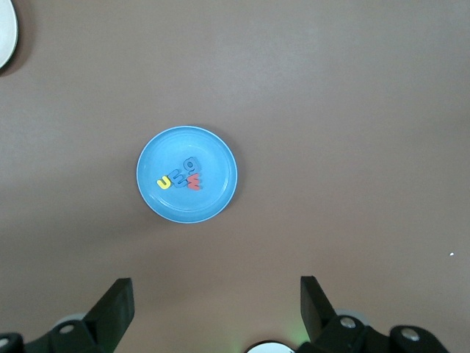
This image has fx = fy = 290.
Tell me how far into the scene the blue plate sits, measured from the camera.
Answer:
I'd estimate 22.7 in.
The blue plate: how wide?
Answer:
I'd estimate 7.7 in.
